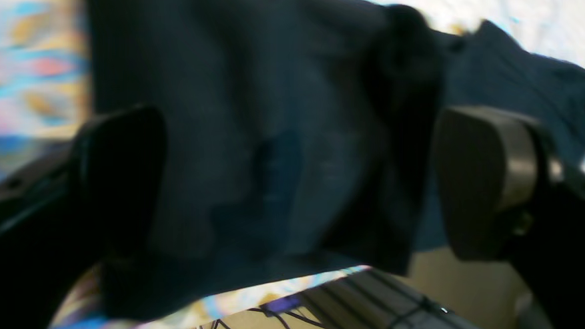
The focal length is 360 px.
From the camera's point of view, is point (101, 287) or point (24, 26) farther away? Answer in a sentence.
That would be point (101, 287).
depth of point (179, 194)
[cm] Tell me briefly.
19.8 cm from the camera.
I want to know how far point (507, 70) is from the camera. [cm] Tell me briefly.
Close to 30.1 cm.
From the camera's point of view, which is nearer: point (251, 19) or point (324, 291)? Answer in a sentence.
Point (251, 19) is closer.
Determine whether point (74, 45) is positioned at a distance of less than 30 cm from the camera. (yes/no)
yes
